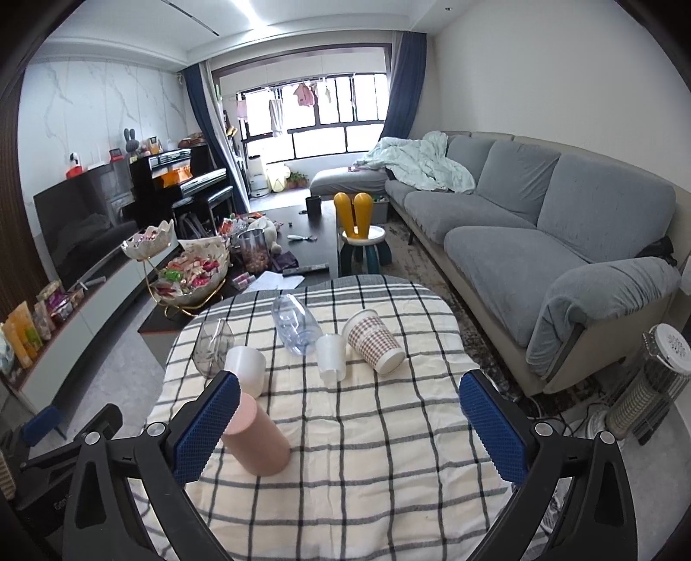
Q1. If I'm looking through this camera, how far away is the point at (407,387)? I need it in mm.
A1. It's about 379 mm away.

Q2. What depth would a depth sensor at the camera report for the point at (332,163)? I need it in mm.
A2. Somewhere near 4371 mm.

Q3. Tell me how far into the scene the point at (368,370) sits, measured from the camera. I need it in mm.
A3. 416 mm or so.

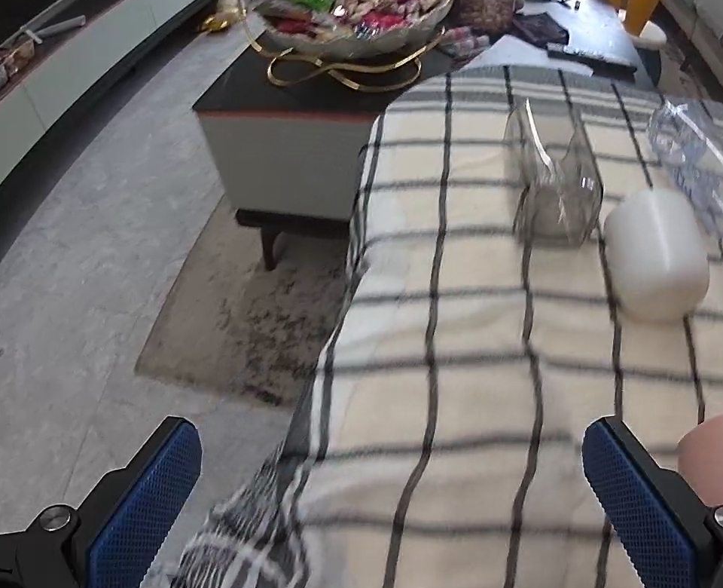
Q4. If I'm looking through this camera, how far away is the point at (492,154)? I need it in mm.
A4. It's about 364 mm away.

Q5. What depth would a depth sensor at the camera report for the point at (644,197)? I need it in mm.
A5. Somewhere near 249 mm.

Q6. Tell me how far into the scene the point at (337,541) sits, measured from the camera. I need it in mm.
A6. 214 mm or so.

